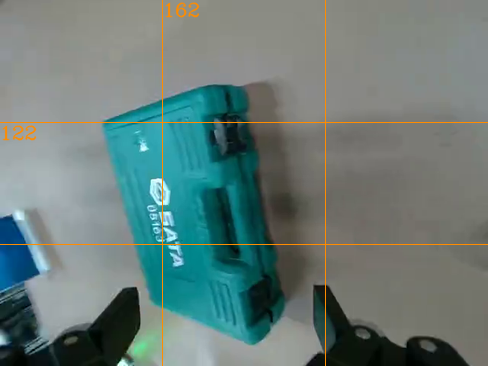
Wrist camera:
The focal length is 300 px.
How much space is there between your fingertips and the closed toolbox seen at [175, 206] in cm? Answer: 28.0 cm
